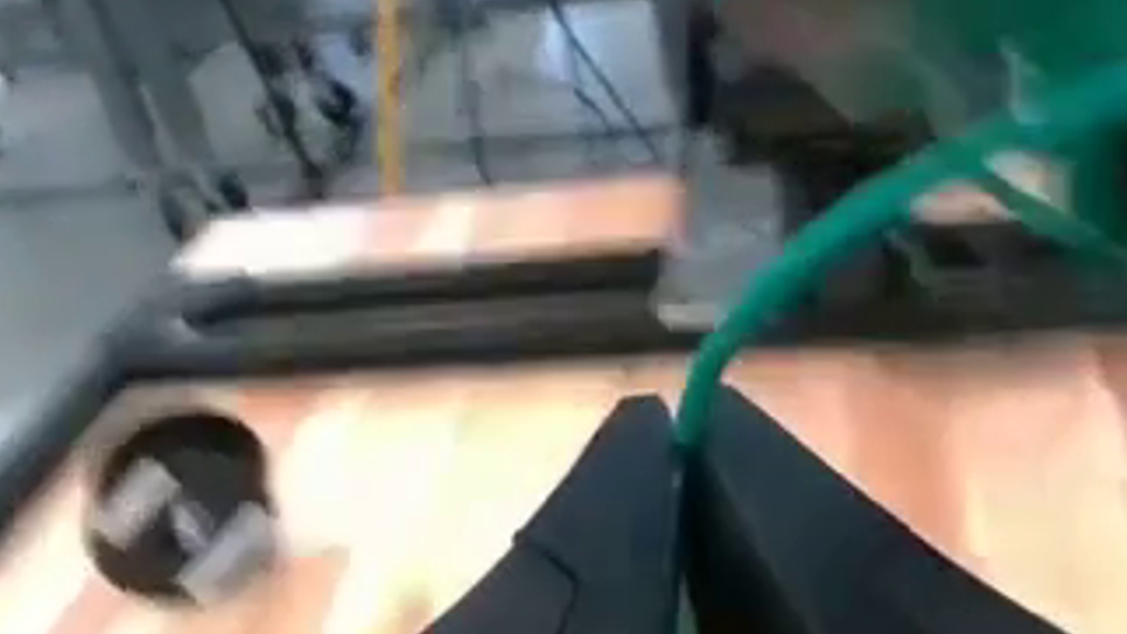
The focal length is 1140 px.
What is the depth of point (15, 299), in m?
2.440
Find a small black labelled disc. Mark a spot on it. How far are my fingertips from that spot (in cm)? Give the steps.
Where the fingertips would meet: pixel (688, 444), depth ≈ 11.0 cm
Small black labelled disc: pixel (180, 530), depth ≈ 41.6 cm
Ahead = object depth - fingertip depth = 41.6 - 11.0 = 30.6 cm
Right of the fingertips ≈ -15.8 cm
Down from the fingertips ≈ 8.6 cm
Distance = √(ahead² + right² + down²) = √(30.6² + (-15.8)² + 8.6²) = 35.5 cm
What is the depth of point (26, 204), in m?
2.944
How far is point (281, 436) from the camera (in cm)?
51.8
